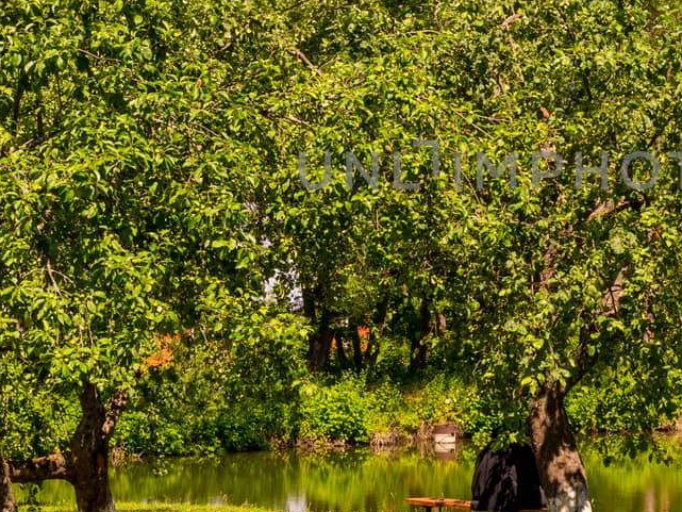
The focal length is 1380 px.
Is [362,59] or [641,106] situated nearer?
[641,106]

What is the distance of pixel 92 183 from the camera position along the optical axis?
43.0 feet

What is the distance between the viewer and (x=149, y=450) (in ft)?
146

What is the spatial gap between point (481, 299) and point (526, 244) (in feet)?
4.13

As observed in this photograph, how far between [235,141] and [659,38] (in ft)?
21.0

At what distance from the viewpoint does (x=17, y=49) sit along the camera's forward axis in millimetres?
13885

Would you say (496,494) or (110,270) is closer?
(110,270)

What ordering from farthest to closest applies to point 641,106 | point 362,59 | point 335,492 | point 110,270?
point 335,492 > point 362,59 > point 641,106 > point 110,270

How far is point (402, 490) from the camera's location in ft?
116

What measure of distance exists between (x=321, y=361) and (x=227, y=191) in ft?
118

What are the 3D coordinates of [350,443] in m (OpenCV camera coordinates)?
(0.37, 6.09, 45.85)

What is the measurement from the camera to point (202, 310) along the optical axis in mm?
16430

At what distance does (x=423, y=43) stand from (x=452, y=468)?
2333 centimetres

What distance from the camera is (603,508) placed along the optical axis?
3086 centimetres

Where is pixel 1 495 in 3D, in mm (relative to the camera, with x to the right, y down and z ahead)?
(-3636, 2582, 15885)

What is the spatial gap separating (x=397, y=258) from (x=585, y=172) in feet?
9.58

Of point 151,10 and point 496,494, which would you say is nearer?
point 151,10

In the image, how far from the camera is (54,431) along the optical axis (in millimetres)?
24751

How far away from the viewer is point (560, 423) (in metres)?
20.0

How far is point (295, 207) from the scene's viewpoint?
1676 centimetres

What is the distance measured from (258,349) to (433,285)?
254cm

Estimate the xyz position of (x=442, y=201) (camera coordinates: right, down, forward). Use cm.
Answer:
(124, -66, 1691)

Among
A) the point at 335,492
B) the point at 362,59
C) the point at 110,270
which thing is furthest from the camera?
the point at 335,492
